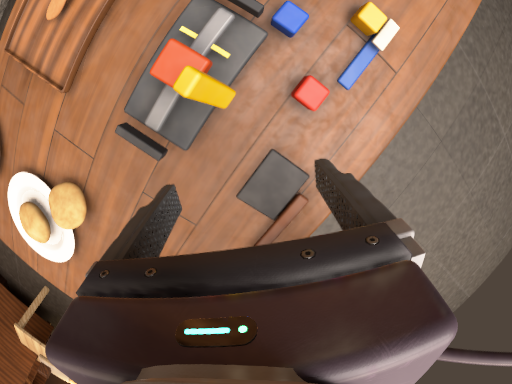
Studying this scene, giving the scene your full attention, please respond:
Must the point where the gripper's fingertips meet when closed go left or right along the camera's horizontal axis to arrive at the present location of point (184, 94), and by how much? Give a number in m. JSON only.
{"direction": "left", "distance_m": 0.056}

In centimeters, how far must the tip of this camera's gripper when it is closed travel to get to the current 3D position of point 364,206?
10.1

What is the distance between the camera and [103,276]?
0.069 m

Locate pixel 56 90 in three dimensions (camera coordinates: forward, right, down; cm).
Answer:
(34.5, -41.7, -21.2)

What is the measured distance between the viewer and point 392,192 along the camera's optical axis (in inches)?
52.27

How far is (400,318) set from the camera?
0.040 meters

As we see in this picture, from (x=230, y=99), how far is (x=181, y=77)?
0.092m

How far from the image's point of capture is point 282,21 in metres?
0.294

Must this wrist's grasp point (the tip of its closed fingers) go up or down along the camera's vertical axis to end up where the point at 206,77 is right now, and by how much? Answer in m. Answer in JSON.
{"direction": "up", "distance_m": 0.101}

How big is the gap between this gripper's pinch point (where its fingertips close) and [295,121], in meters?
0.254

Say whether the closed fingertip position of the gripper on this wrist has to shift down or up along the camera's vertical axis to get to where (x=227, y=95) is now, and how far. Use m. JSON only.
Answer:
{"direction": "up", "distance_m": 0.107}

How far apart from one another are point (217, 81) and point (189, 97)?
4.2 centimetres

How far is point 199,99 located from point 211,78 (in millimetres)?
24

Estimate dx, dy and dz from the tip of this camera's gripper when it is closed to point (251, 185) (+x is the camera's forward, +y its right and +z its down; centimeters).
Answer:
(25.1, 0.0, -0.7)

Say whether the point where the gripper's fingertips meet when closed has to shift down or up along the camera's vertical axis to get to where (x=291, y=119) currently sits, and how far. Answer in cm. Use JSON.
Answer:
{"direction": "up", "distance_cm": 12.0}

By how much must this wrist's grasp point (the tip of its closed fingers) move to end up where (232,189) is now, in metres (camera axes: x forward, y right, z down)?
(0.262, -0.036, 0.000)

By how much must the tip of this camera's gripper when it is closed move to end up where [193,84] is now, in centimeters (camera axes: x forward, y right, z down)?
(0.8, -4.7, -9.1)

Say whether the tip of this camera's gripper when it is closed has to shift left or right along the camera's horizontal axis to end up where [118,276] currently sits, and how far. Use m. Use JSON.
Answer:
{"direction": "left", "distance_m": 0.039}

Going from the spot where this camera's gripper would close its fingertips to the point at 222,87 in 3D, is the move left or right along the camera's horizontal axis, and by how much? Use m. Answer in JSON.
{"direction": "left", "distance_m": 0.028}

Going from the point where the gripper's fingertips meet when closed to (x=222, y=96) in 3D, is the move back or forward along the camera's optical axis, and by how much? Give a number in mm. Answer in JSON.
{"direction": "forward", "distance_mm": 69}
